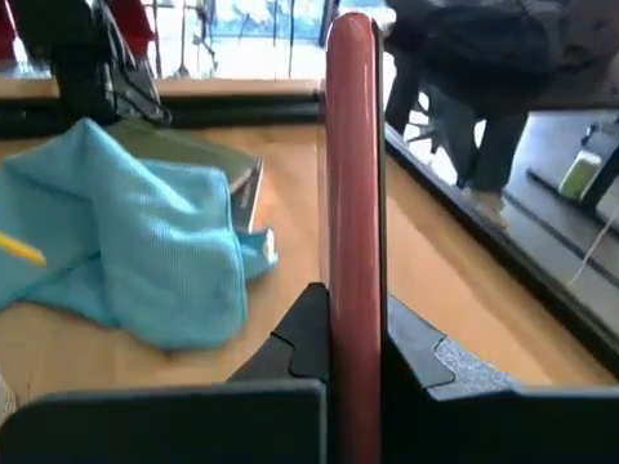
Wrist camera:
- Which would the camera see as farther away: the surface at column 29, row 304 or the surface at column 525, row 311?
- the surface at column 525, row 311
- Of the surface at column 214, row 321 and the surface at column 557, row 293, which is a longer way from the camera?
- the surface at column 557, row 293
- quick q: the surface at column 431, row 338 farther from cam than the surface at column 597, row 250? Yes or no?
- no
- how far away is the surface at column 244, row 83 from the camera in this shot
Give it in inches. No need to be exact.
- roughly 27 inches
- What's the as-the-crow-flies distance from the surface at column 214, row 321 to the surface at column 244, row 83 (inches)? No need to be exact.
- roughly 19 inches
